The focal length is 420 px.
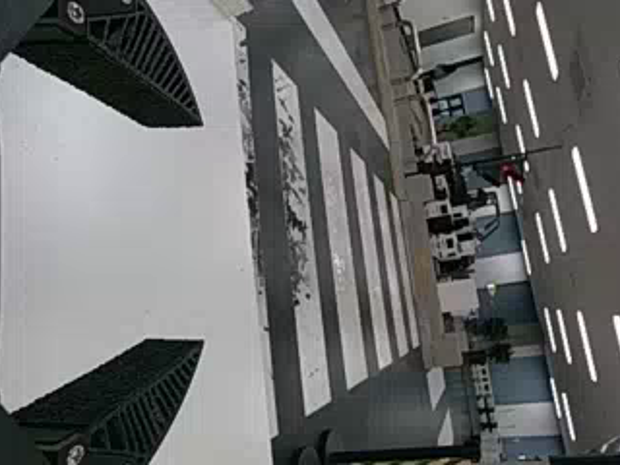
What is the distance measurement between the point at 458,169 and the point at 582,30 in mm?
4828

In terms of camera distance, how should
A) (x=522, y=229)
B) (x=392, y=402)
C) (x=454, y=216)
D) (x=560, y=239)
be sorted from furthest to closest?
1. (x=522, y=229)
2. (x=454, y=216)
3. (x=560, y=239)
4. (x=392, y=402)

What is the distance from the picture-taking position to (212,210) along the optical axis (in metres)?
0.57

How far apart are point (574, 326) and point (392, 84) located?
19.785ft

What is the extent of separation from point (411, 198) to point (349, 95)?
2.60 m

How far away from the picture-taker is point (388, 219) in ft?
18.30

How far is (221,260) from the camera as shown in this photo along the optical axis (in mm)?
571

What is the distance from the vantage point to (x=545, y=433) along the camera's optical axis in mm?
12449

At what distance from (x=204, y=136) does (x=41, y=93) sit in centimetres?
22.5

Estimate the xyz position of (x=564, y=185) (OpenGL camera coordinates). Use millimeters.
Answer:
(4320, 809, -6725)

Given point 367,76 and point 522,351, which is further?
point 522,351

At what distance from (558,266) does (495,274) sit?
5895 millimetres

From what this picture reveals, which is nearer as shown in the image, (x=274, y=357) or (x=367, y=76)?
(x=274, y=357)

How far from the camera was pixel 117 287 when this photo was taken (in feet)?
1.35

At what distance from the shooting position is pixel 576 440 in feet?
32.16

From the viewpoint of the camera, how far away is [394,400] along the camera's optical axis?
164.93 inches

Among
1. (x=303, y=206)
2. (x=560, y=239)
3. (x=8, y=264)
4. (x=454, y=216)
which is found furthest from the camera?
(x=454, y=216)

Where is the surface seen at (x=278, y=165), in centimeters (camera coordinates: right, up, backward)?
(-19.1, 41.3, -262.5)

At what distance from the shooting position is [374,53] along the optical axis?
6.90 metres

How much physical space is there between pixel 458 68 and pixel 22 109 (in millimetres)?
16074

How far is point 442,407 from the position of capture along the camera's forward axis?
7188 millimetres

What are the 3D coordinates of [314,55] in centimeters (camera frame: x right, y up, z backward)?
(4.9, 160.4, -379.8)

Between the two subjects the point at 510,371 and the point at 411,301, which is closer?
the point at 411,301
